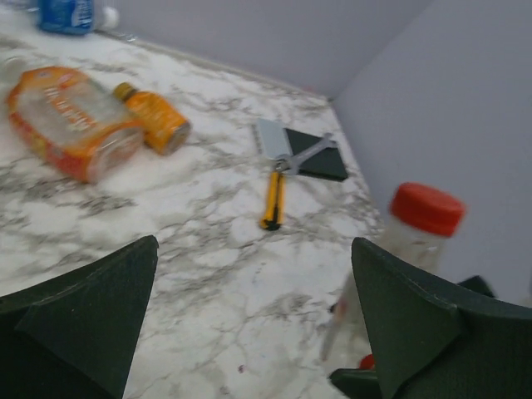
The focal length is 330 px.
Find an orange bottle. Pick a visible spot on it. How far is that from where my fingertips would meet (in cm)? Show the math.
Where the fingertips would meet: at (253, 244), depth: about 14.9 cm
Orange bottle: at (167, 126), depth: about 46.6 cm
Ahead = object depth - fingertip depth = 46.6 - 14.9 = 31.7 cm
Right of the fingertips: about -13.8 cm
Down from the fingertips: about -12.9 cm
Straight-line distance = sqrt(ahead^2 + right^2 + down^2) = sqrt(31.7^2 + (-13.8)^2 + (-12.9)^2) = 36.9 cm
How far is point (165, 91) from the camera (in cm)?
57.4
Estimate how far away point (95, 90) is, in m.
0.44
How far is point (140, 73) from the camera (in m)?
0.56
